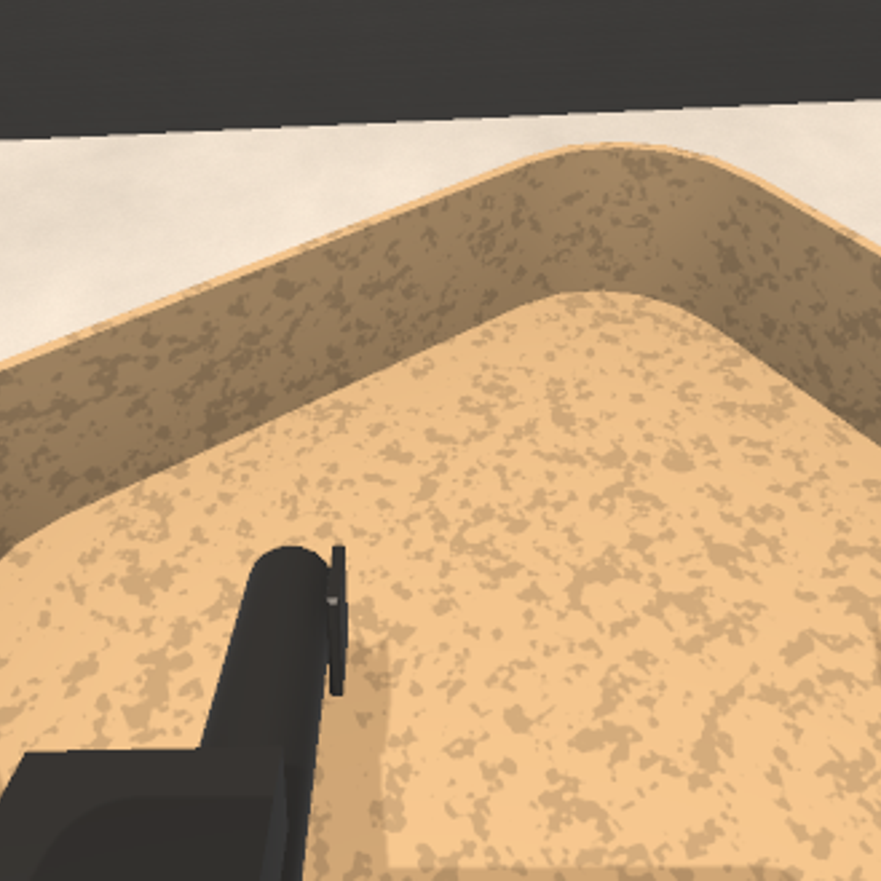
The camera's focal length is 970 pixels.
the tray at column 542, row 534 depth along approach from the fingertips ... 0.057 meters
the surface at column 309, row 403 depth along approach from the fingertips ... 0.092 meters
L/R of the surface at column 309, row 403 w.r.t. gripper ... left
